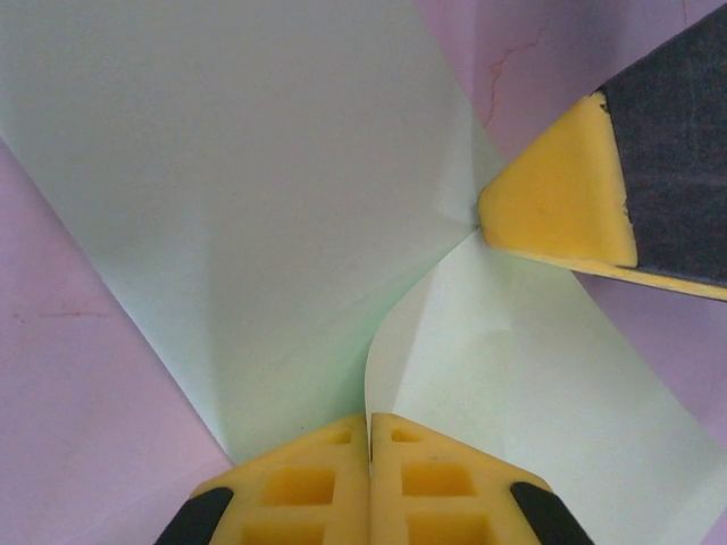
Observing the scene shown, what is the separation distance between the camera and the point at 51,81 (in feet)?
0.262

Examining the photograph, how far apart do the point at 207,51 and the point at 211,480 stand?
3.25 inches

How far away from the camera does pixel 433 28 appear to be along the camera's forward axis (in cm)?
12.0

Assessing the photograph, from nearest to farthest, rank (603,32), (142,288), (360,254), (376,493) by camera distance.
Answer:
(376,493)
(142,288)
(360,254)
(603,32)

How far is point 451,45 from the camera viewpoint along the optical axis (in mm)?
122

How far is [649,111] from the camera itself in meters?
0.081

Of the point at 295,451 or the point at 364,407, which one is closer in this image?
the point at 295,451

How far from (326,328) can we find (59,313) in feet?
0.161

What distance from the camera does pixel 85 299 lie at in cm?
7.8

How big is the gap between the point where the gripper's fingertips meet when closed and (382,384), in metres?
0.012

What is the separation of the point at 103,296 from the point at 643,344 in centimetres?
15.0

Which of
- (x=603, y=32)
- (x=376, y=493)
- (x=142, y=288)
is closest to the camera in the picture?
(x=376, y=493)

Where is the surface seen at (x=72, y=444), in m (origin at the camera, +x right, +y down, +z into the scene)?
(-0.049, 0.029, 0.075)

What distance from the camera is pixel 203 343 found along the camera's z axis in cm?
8.6

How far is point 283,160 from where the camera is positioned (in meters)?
0.097

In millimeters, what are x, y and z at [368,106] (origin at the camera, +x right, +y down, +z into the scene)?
(1, -40, 108)

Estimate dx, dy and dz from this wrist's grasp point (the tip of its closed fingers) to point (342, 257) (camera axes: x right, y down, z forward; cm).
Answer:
(-0.6, -3.8, 0.7)

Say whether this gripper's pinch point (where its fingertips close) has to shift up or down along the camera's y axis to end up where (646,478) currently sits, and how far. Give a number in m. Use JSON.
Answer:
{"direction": "down", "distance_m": 0.028}

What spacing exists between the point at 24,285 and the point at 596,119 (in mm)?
107

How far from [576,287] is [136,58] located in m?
0.124

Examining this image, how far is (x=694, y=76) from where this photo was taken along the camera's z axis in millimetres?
78

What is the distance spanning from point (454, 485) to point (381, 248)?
5.3cm

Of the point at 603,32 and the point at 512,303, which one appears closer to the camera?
the point at 512,303

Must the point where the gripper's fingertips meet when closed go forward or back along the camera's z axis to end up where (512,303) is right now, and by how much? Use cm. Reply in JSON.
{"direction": "forward", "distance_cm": 2.5}

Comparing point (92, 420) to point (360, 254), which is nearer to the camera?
point (92, 420)

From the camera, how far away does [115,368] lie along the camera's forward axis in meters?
0.079

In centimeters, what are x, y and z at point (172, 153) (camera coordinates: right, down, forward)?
(-3.8, -2.3, 8.7)
